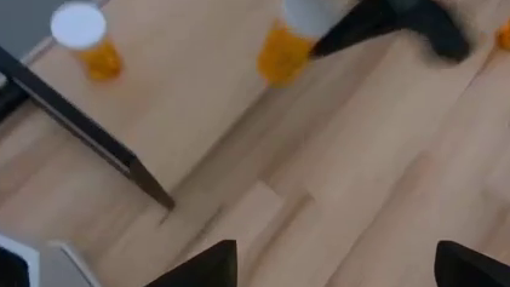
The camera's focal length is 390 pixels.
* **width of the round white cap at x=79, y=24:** 45 mm.
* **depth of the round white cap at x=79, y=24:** 344 mm.
